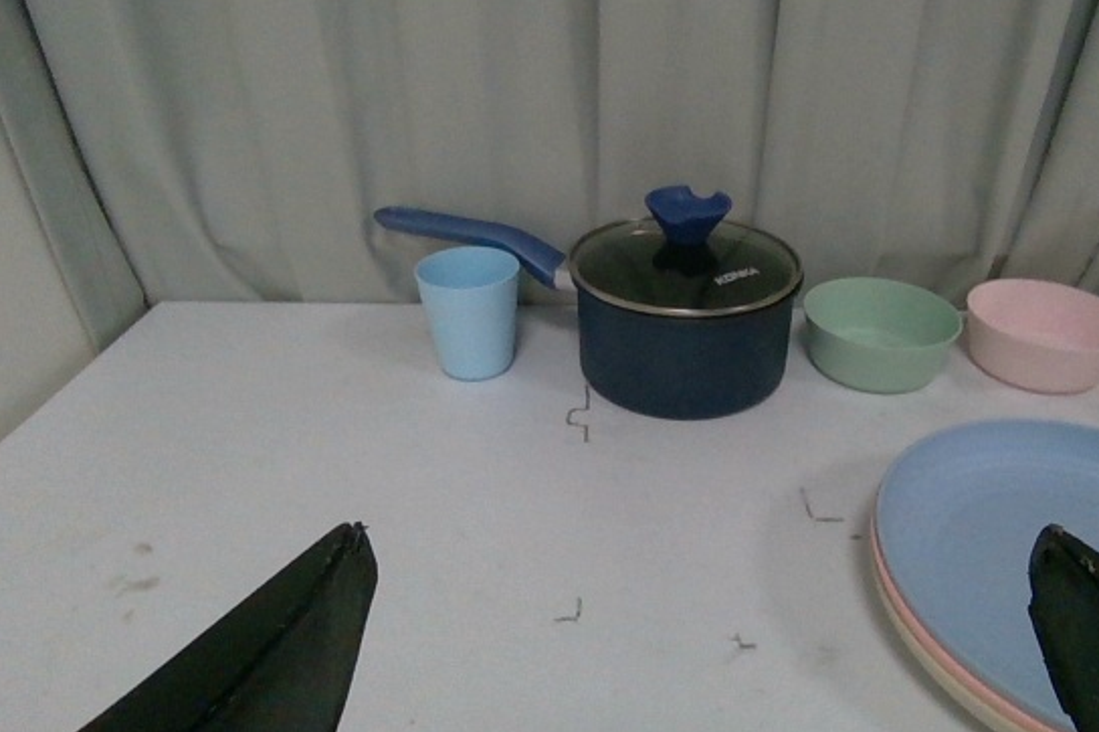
**Would the green bowl at (897, 318) be narrow enough for fingers opened to 47 millimetres?**
No.

**If the robot picked up the blue plate at (968, 496), which way would it have to carry it in the image to reach the green bowl at (897, 318), down or up?**
up

**in the photo, does the blue plate at (968, 496) have to go down or up to get to the pink bowl at (1041, 348)?**
up

